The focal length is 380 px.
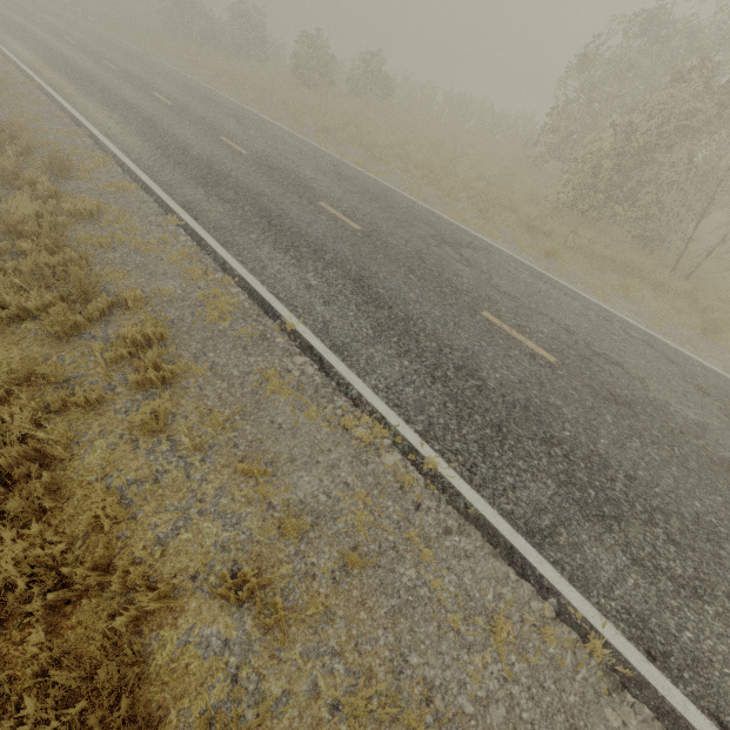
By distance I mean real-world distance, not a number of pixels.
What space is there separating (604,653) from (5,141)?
53.9ft

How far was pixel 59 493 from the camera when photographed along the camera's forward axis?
4366mm

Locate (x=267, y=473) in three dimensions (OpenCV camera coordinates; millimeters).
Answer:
(-1237, 1371, 4741)

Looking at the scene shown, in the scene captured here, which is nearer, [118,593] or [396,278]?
[118,593]

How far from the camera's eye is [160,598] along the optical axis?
3643mm

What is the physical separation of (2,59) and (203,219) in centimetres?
1746

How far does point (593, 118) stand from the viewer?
630 inches

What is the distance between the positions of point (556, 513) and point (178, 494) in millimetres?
4834

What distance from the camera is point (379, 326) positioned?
7.20 metres

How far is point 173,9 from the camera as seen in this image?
89.9 feet

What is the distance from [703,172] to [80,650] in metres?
17.6

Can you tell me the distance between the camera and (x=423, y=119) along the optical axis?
22.0m

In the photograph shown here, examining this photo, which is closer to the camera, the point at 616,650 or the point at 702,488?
the point at 616,650

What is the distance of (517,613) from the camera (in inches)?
166

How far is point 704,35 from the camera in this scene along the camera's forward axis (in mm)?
14496

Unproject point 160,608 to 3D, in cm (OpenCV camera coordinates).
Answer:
(-204, 242, 370)

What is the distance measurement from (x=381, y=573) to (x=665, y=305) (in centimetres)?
1130

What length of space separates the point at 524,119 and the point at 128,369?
2550cm

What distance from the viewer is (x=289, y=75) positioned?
26.4 metres

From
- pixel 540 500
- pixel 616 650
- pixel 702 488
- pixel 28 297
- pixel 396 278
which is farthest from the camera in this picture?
pixel 396 278

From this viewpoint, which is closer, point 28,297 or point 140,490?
point 140,490

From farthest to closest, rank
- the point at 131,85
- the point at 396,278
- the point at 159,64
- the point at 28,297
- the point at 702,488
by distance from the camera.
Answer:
the point at 159,64, the point at 131,85, the point at 396,278, the point at 28,297, the point at 702,488

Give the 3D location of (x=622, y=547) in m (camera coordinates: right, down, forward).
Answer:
(3.28, 2.32, 4.81)
